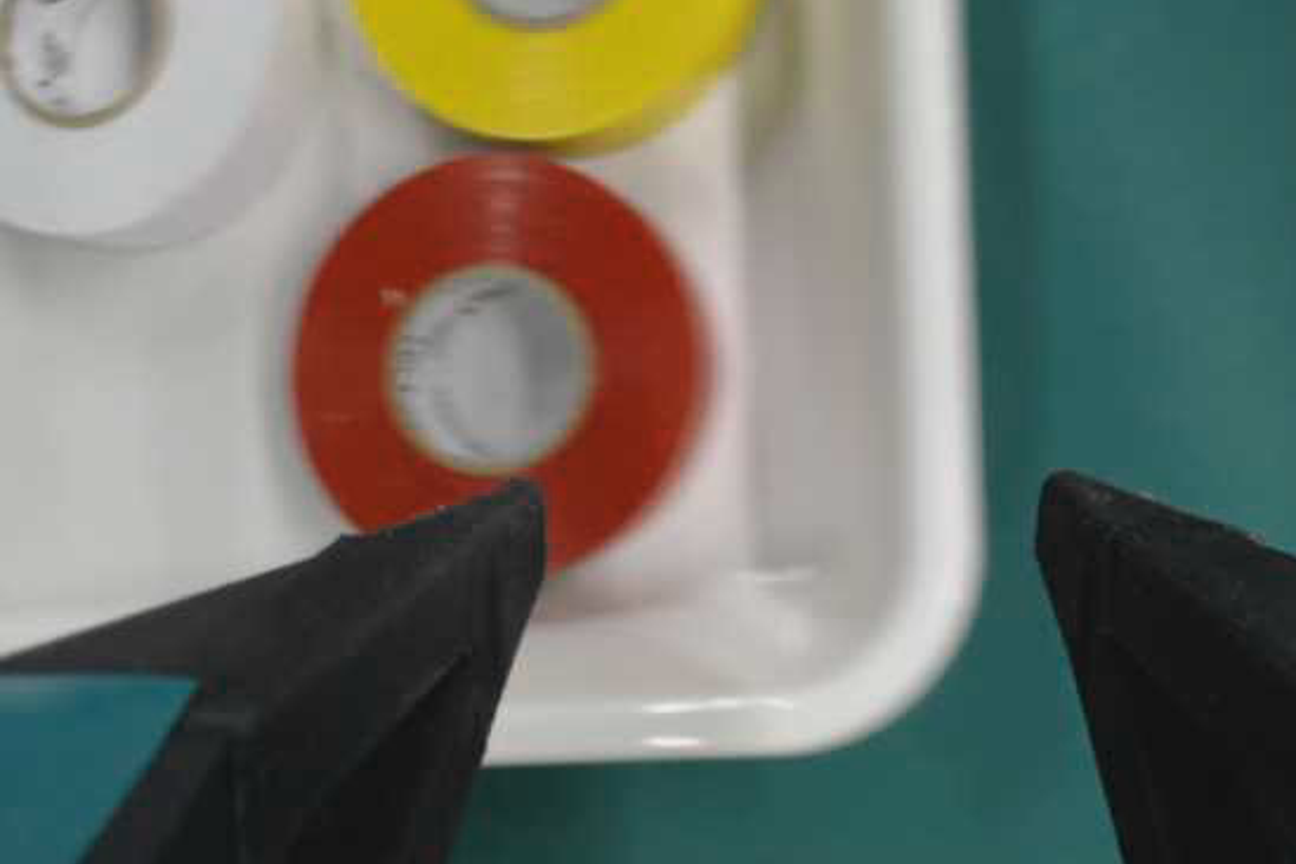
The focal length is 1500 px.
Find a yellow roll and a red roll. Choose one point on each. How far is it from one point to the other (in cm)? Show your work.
Yellow roll: at (596, 76), depth ≈ 25.8 cm
Red roll: at (515, 249), depth ≈ 26.0 cm
Gap in the image plane ≈ 3.3 cm
Depth gap = 26.0 - 25.8 = 0.2 cm
Total distance = √(gap in the image plane² + depth gap²) = √(3.3² + 0.2²) = 3.3 cm
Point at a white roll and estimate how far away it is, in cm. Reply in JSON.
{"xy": [159, 64], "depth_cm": 27.9}
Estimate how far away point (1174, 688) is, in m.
0.125
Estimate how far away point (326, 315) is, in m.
0.265
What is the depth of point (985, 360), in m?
0.266
